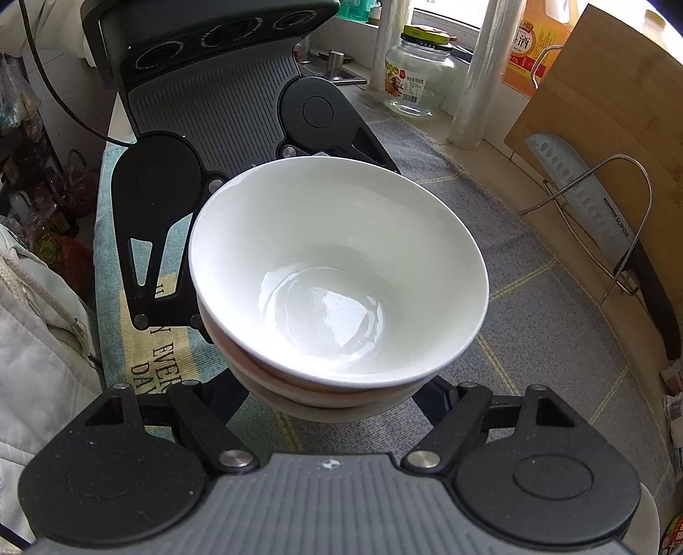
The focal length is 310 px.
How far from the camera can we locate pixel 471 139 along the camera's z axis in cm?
38.5

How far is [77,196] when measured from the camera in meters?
1.263

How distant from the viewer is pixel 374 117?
41.4 centimetres

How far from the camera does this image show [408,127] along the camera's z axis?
40.5cm

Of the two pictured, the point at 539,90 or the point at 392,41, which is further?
the point at 392,41

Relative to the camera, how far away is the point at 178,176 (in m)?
0.118

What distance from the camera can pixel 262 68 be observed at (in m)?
0.118

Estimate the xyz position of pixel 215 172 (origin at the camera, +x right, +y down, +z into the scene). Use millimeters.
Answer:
(-51, -53, 127)

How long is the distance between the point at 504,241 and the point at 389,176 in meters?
0.219

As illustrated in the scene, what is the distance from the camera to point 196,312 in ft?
0.454

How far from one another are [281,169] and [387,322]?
79 millimetres

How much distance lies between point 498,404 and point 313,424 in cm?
12.9

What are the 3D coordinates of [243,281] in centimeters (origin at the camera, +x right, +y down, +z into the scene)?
(-3.4, -0.4, 12.2)

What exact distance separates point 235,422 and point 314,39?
0.946 m

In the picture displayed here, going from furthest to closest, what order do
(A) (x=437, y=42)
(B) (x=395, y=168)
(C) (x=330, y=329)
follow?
(A) (x=437, y=42), (B) (x=395, y=168), (C) (x=330, y=329)

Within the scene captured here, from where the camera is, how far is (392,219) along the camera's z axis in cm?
13.6

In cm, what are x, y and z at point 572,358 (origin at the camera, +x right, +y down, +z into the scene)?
(21.6, 5.9, 21.9)

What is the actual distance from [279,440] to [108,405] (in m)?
0.126

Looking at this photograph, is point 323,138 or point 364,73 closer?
point 323,138

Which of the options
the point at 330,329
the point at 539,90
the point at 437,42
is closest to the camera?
the point at 330,329

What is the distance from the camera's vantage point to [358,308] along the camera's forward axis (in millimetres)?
138

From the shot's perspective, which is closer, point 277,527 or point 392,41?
point 277,527

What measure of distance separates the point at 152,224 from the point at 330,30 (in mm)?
830
